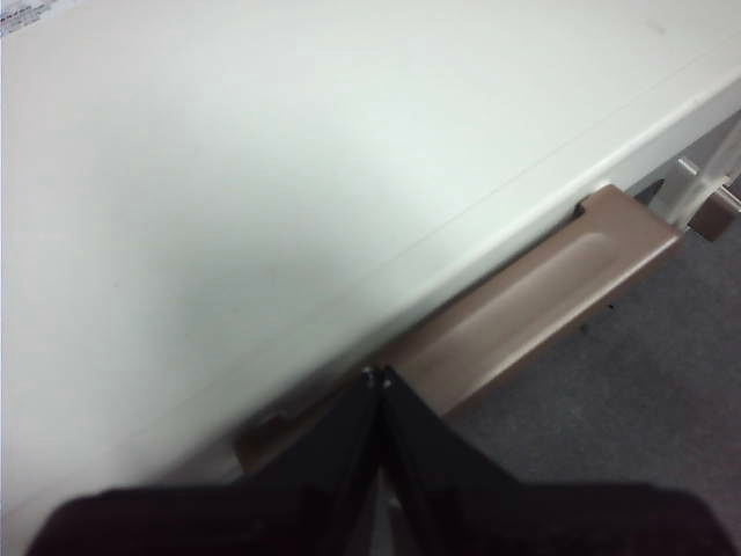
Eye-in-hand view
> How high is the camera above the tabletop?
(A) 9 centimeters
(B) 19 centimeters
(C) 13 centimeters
C
